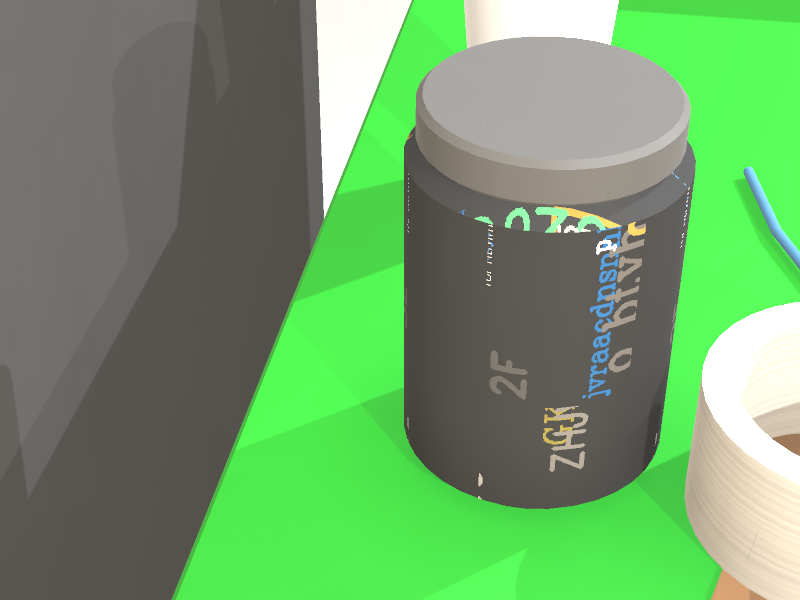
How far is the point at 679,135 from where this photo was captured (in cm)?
41.5

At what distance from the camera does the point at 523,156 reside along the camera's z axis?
40.1cm

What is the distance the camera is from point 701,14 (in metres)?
0.777

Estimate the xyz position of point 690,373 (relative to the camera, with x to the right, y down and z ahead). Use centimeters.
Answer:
(10.5, 2.6, 53.3)

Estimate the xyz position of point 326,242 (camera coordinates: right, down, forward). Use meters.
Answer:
(-0.030, -0.023, 0.602)

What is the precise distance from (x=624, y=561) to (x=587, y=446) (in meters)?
0.038

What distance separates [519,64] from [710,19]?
358mm

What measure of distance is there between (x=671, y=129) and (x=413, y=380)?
0.388 ft

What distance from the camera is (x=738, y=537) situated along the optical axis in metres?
0.441

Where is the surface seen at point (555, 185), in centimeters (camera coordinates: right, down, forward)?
(4.2, -3.1, 40.2)

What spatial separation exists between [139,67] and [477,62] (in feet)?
1.066

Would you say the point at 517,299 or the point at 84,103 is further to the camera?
the point at 84,103

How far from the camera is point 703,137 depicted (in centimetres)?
67.1

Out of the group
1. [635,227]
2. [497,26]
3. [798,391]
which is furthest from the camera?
[497,26]

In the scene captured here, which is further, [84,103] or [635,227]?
[84,103]

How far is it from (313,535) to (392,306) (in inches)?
4.92

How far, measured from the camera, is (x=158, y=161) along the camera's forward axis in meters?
0.775

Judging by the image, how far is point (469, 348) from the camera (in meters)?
0.439

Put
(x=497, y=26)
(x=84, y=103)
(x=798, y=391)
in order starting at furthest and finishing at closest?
(x=84, y=103)
(x=497, y=26)
(x=798, y=391)

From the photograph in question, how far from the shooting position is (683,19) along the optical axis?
77.2 cm

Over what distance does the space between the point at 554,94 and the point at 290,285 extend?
706mm

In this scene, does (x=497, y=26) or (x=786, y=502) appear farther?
(x=497, y=26)

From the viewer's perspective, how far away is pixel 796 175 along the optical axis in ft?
2.114
